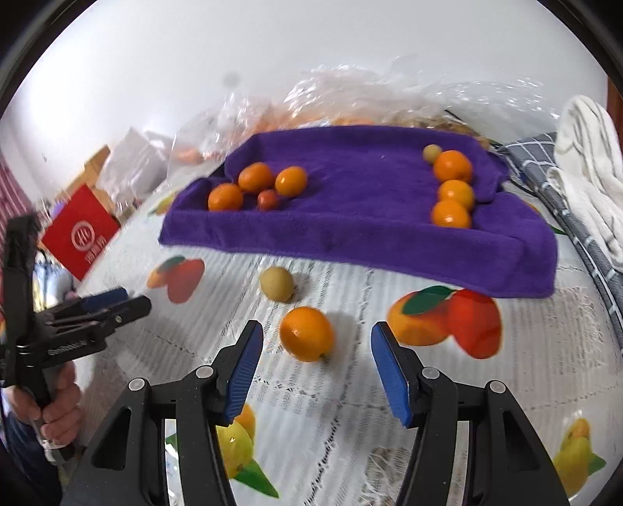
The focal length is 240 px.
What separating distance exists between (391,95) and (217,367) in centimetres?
38.4

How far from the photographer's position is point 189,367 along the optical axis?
0.486 ft

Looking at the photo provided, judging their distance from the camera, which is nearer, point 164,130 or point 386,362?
point 386,362

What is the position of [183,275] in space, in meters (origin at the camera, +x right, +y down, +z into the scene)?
(-0.131, 0.011, 0.212)

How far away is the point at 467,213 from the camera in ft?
0.523

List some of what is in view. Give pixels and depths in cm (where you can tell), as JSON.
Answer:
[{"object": "small red fruit", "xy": [268, 199], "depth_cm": 22.6}, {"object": "red box", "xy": [80, 234]}, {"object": "purple towel", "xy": [358, 218], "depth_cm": 16.0}, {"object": "small yellow-green fruit", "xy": [431, 152], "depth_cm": 24.1}]

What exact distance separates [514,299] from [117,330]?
362 mm

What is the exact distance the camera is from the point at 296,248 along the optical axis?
18.9 cm

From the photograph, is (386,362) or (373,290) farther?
(373,290)

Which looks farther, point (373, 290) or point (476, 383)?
point (373, 290)

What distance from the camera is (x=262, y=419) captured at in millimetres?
119

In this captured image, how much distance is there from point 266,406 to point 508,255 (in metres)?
0.185

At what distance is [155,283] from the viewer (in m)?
0.213

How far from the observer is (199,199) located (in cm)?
24.9

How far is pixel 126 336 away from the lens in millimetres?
174

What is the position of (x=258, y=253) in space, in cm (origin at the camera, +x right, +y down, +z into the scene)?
(-5.0, -0.9, 20.8)

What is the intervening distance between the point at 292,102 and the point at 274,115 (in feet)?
0.135

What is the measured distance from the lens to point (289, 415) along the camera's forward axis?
0.120 metres
